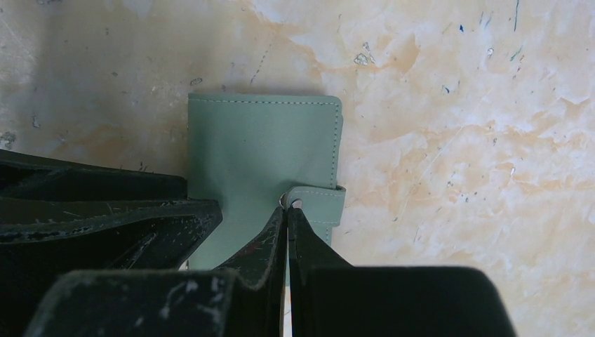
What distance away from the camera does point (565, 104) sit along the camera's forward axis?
20.7 cm

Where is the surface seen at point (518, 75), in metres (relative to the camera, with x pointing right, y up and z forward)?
(0.140, 0.060, 0.191)

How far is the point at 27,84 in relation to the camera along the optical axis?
0.129 metres

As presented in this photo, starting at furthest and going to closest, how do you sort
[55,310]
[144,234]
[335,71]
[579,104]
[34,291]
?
[579,104] > [335,71] > [144,234] > [34,291] > [55,310]

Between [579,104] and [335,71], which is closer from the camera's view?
[335,71]

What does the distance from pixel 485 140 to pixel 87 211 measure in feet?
0.714

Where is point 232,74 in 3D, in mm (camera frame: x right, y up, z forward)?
(-32, 47, 148)

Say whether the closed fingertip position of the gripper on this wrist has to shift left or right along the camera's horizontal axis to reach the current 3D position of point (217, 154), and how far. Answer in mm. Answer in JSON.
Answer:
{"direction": "left", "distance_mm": 34}

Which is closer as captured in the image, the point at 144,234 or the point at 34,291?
the point at 34,291

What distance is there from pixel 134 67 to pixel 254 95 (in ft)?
0.183

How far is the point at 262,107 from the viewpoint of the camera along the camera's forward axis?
0.462ft

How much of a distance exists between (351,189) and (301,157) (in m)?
0.048

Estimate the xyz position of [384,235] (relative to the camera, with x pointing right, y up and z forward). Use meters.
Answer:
(0.057, -0.043, 0.198)

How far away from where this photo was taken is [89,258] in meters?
0.093

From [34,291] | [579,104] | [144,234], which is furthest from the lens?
[579,104]

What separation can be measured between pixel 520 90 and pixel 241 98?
180 mm

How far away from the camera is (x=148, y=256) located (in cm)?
11.2

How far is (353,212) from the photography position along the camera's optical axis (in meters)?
0.187

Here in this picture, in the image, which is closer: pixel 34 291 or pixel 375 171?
pixel 34 291

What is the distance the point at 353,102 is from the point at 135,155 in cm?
11.6

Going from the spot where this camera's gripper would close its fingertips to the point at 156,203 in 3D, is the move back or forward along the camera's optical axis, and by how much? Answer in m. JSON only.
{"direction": "back", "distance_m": 0.038}

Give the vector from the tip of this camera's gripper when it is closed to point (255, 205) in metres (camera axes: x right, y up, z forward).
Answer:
(-0.017, 0.003, 0.004)

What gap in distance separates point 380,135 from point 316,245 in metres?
0.103

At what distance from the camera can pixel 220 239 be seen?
15.6 centimetres

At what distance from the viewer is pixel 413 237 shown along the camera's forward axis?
205 millimetres

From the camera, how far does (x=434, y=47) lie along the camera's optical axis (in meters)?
0.171

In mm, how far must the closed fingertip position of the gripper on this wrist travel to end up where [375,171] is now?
65
